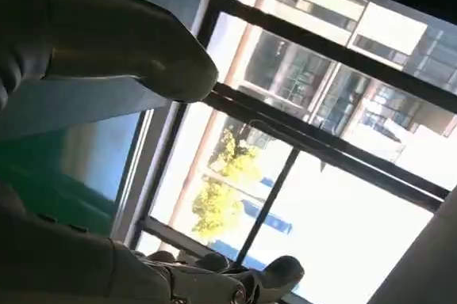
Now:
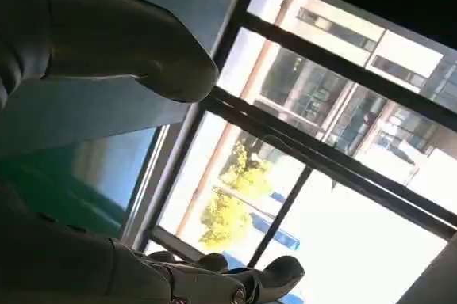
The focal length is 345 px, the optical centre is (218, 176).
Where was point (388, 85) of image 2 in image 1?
[371, 64]
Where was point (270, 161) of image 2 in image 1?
[258, 147]
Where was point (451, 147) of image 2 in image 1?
[435, 123]
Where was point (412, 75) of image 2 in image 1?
[395, 53]
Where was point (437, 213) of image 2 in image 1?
[424, 187]
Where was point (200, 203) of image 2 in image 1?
[191, 193]
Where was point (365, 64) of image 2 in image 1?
[347, 44]
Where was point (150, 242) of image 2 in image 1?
[143, 233]
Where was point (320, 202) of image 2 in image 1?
[309, 183]
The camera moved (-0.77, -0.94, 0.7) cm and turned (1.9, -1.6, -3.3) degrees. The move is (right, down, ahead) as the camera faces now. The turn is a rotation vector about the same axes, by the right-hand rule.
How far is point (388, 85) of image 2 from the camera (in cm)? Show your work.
Match in image 1: (371, 64)
Lens distortion: small
With the camera's turn undone = (371, 64) rotated by (-1.9, 1.6, 3.3) degrees = (387, 84)
Parallax in x = 387 - 388 = -1 px, too small to triangulate
Depth by eye ~ 219.3 cm
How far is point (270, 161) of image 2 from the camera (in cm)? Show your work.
Match in image 1: (258, 147)
Lens distortion: small
With the camera's turn undone = (258, 147) rotated by (-1.9, 1.6, 3.3) degrees = (269, 161)
Parallax in x = 269 - 270 = -1 px, too small to triangulate
Depth by eye ~ 258.1 cm
